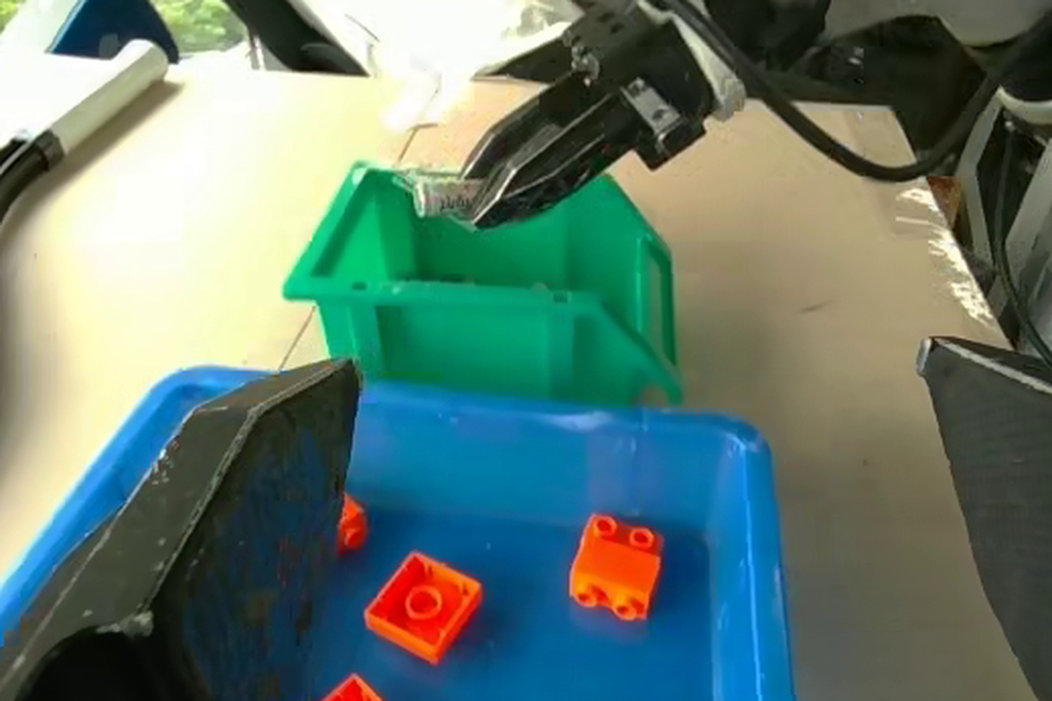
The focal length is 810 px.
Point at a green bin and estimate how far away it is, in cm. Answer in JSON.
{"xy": [552, 306], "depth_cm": 31.1}
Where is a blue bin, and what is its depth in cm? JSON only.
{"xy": [678, 697], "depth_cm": 26.9}
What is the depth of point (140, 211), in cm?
52.8
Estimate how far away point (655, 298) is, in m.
0.398
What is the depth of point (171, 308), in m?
0.447
